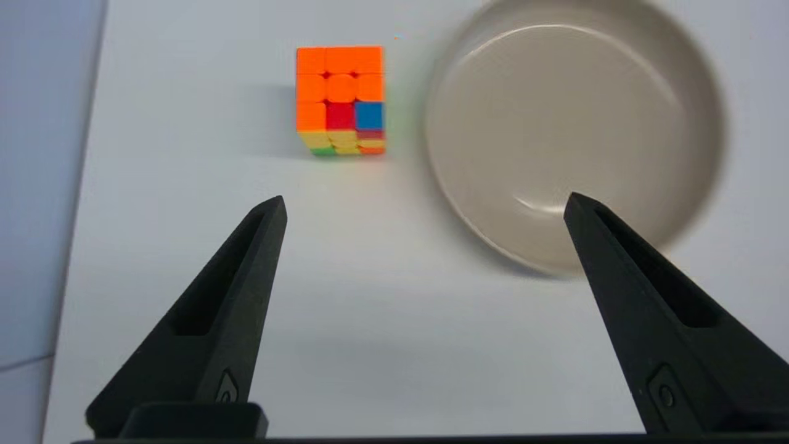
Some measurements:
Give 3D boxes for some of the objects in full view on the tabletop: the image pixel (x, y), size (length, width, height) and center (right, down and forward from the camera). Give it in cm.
- rubik's cube: [340, 90]; [6.0, 5.5, 5.7]; [-3.5, -7.9, 28.1] cm

